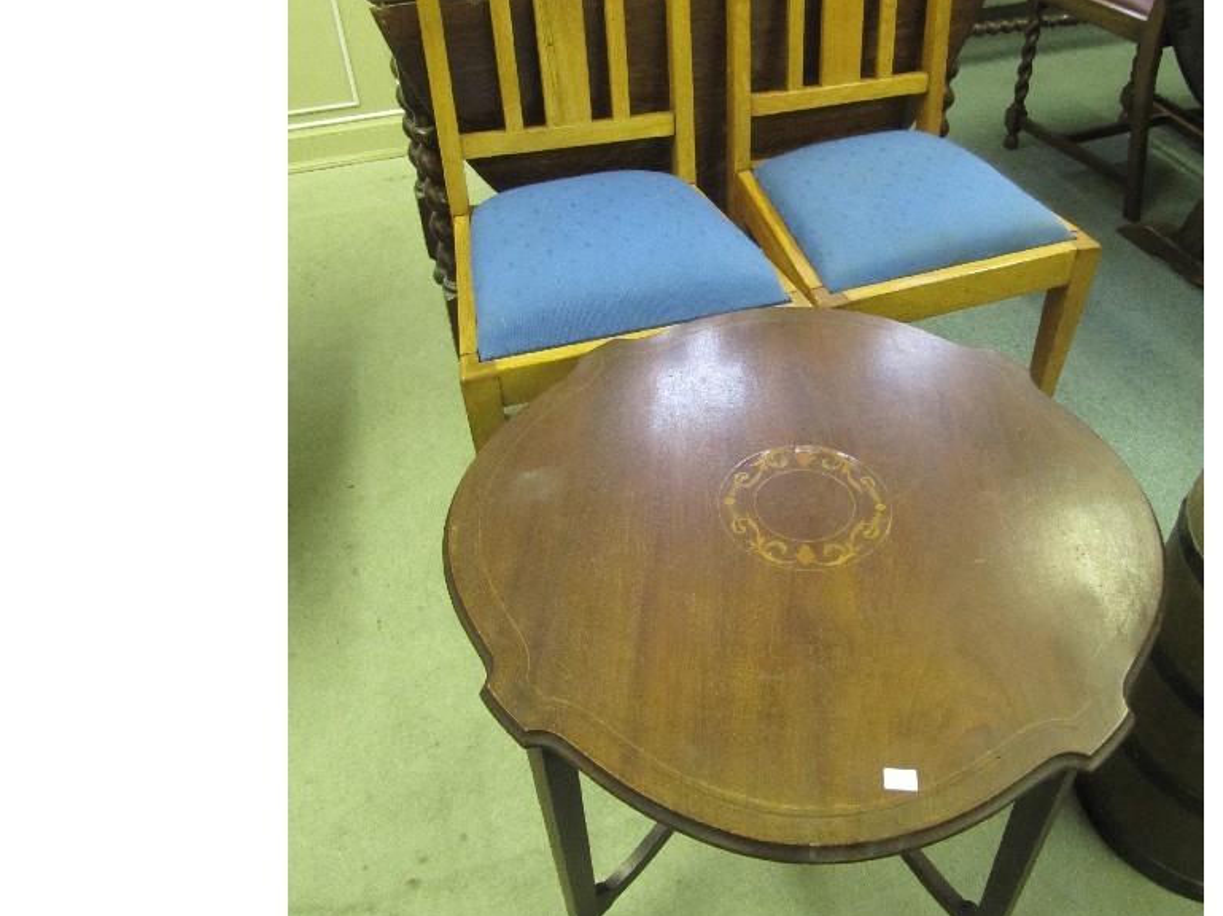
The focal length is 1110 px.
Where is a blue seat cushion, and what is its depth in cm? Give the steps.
Location: (606, 261)
Endpoints: (473, 267), (759, 252)
Size in the image = sqrt((759 - 473)^2 + (267 - 252)^2) = 286 px
Physical size ≈ 39.4 cm
Distance = focal length * physical size / size in the image = 1110 * 39.4 / 286 = 152.9 cm
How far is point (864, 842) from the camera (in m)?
0.865
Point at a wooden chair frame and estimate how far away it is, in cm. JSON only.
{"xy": [555, 23], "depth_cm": 162.8}
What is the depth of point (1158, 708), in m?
1.261
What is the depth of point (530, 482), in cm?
111.7
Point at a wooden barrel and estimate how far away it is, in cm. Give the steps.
Location: (1163, 733)
Endpoints: (1147, 877), (1199, 476)
Size in the image = sqrt((1199 - 1147)^2 + (877 - 476)^2) = 404 px
Physical size ≈ 46.5 cm
Distance = focal length * physical size / size in the image = 1110 * 46.5 / 404 = 127.8 cm
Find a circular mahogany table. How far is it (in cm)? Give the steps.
Location: (807, 597)
Endpoints: (446, 562), (1149, 630)
Size in the image = sqrt((1149 - 446)^2 + (630 - 562)^2) = 706 px
Physical size ≈ 65.6 cm
Distance = focal length * physical size / size in the image = 1110 * 65.6 / 706 = 103.1 cm
